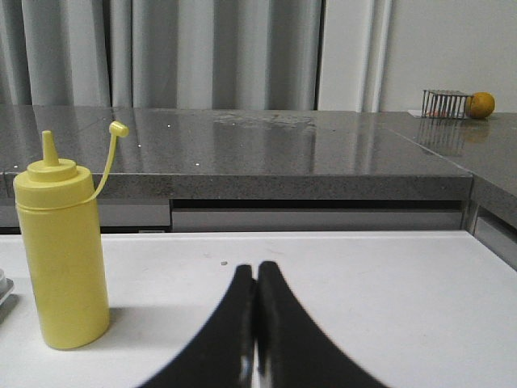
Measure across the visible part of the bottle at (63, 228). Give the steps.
Real span ≈ 17.7 cm
Edges: (52, 348), (70, 160)
Span in pixels = √((70 − 52)² + (348 − 160)²) = 189 px
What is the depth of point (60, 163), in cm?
34.6
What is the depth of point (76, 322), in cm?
36.6
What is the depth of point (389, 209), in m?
0.634
